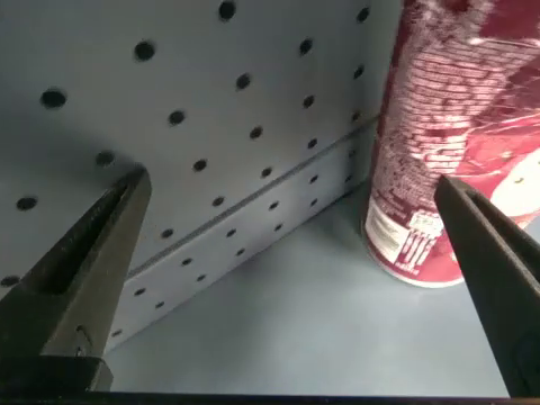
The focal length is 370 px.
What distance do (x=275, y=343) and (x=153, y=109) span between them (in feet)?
0.425

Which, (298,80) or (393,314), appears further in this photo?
(393,314)

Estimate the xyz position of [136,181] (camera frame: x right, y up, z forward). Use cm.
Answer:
(-4.3, 0.7, 11.7)

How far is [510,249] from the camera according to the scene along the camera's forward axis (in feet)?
0.304

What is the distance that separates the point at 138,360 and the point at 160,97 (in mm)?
143

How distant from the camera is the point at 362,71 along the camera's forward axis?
0.509 feet

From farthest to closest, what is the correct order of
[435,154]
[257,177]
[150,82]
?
[257,177] > [435,154] > [150,82]

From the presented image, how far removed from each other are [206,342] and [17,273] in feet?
0.324

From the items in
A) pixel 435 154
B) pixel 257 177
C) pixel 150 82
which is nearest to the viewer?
pixel 150 82

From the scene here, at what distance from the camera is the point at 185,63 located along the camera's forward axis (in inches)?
4.15

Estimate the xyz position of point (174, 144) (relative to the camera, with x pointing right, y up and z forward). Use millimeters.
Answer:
(-32, 20, 124)

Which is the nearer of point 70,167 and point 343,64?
point 70,167

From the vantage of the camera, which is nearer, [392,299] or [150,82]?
[150,82]

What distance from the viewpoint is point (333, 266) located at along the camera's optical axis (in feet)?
0.667

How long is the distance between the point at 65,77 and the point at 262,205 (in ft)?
0.351

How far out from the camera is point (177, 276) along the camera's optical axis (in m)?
0.180

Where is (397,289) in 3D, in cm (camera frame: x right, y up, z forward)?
(6.7, -4.6, 19.3)

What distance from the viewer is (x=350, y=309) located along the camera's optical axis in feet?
0.620

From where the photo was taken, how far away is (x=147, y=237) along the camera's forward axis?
14.9cm

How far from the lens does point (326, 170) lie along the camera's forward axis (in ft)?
0.637

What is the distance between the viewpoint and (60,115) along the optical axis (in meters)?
0.095

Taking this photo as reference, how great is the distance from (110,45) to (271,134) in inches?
2.85

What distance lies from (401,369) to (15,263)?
167mm
